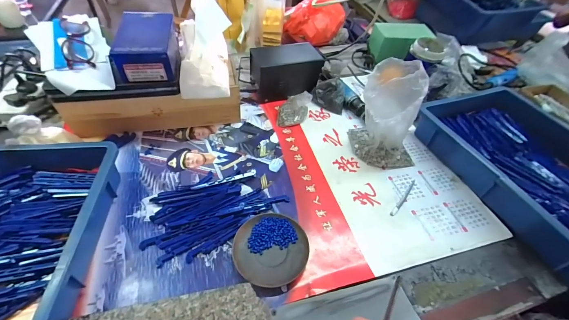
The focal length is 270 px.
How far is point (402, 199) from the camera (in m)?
0.513
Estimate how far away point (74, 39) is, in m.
0.453
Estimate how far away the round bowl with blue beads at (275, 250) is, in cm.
42.1
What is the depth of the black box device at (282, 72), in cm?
68.6
